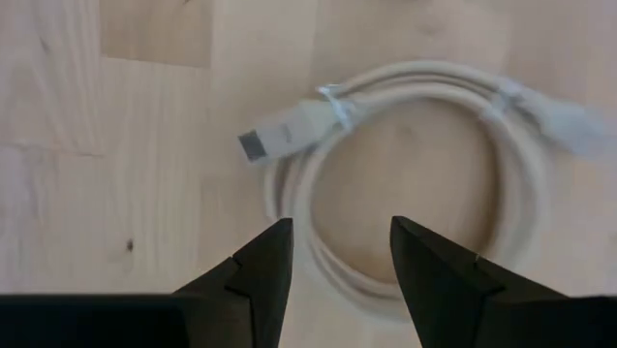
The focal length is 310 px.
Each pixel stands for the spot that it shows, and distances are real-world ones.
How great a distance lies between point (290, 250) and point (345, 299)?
8.7 centimetres

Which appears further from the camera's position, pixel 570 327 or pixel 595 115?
pixel 595 115

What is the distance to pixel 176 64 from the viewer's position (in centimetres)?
13.7

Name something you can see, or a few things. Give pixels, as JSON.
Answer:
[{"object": "beige coiled cable", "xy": [416, 183]}]

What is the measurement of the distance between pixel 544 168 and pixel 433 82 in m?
0.08

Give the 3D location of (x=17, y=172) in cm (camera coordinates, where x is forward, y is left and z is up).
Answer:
(14.3, 13.4, 0.1)

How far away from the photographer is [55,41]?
131mm

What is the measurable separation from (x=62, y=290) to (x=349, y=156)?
0.16 metres

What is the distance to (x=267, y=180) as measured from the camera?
14.9 centimetres

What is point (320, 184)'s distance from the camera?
0.15 metres

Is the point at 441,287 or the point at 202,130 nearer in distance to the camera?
the point at 441,287

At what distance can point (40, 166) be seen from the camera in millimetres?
143

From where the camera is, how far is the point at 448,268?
0.07m

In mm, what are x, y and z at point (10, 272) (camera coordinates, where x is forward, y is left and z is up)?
(155, 149, -49)

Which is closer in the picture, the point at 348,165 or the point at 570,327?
the point at 570,327

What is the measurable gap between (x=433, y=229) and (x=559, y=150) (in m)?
0.07

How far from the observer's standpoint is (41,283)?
6.22 inches

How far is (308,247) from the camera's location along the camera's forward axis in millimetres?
154
